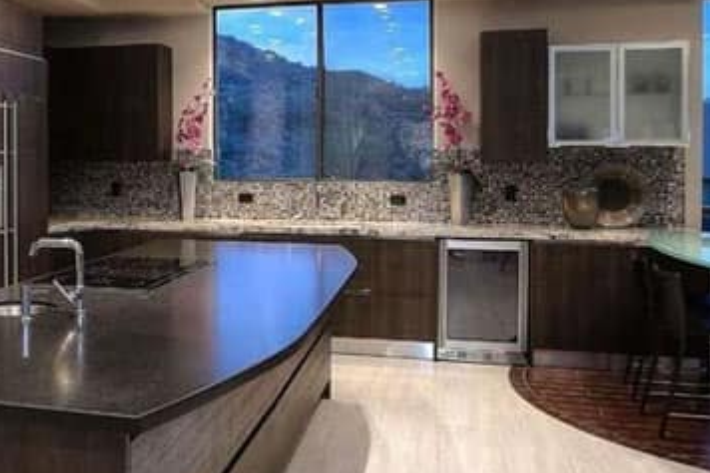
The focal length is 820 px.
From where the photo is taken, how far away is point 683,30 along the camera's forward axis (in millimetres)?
6186

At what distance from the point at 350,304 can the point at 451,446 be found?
192 cm

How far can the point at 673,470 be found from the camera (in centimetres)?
413

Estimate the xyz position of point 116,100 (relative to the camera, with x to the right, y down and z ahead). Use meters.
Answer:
(-1.94, -1.10, 6.41)

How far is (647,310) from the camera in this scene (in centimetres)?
502

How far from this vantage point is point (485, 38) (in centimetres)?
608

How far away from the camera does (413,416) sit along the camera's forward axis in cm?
471

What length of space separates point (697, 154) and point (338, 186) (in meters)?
2.52

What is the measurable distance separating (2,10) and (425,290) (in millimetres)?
3437

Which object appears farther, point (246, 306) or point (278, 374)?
point (278, 374)

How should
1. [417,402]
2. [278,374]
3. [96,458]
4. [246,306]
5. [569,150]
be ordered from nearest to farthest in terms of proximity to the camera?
[96,458]
[246,306]
[278,374]
[417,402]
[569,150]

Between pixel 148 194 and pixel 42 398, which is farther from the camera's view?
pixel 148 194

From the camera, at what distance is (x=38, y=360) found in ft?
6.56

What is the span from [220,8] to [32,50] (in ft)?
5.96

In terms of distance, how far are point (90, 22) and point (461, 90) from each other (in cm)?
317

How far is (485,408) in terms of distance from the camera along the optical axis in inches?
194

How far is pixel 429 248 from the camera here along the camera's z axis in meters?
5.95

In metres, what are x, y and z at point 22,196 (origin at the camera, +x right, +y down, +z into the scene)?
(-2.24, -0.26, 5.24)

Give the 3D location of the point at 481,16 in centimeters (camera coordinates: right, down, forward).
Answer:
(92, -167, 640)

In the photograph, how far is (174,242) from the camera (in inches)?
186

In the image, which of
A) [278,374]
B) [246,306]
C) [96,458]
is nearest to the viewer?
[96,458]

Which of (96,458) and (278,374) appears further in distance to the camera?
(278,374)

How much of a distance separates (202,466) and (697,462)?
272 cm
